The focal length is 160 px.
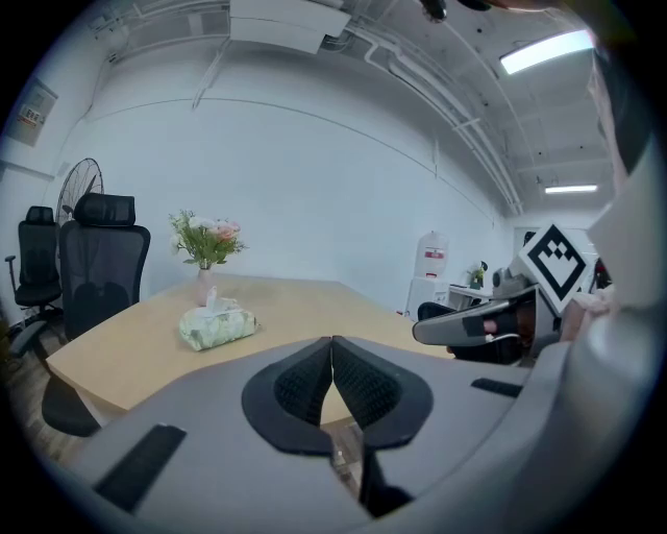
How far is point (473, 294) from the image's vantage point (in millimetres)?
1475

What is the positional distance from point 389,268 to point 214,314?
1.392m

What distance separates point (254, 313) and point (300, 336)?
194 millimetres

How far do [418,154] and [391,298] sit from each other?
66.12 inches

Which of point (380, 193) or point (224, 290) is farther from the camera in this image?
point (380, 193)

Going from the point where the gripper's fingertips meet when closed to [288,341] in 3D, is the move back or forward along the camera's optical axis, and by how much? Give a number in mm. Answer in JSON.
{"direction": "forward", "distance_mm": 247}

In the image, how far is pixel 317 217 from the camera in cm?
112.9

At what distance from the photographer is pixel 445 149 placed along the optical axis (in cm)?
171.1

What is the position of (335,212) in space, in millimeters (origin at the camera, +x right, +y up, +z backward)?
(22, 392, -1175)

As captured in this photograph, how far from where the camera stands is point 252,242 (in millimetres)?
982

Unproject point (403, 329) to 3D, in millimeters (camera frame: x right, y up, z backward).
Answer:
(251, -232, -499)

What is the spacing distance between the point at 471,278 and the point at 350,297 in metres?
2.438

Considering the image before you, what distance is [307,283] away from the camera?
105.1 cm

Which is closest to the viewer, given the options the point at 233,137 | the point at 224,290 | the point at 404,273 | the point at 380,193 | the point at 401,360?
the point at 401,360

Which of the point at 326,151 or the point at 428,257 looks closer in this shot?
the point at 326,151

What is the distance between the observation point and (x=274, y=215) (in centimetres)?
101.7

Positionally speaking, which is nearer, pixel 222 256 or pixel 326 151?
pixel 222 256

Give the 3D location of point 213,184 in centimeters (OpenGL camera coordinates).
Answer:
(-79.7, 52.9, -83.6)

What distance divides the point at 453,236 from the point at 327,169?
1.883 metres

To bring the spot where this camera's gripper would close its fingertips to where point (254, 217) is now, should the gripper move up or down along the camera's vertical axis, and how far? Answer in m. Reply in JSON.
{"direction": "up", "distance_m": 0.359}

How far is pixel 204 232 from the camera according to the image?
1.288 feet

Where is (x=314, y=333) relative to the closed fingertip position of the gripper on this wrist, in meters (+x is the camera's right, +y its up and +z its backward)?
(-0.059, -0.145, -0.308)

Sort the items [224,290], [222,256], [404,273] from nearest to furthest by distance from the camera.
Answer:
[222,256], [224,290], [404,273]

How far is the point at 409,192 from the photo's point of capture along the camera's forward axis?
57.05 inches

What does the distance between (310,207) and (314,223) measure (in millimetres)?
126

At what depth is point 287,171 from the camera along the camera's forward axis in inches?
39.91

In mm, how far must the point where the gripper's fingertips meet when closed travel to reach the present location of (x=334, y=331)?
367
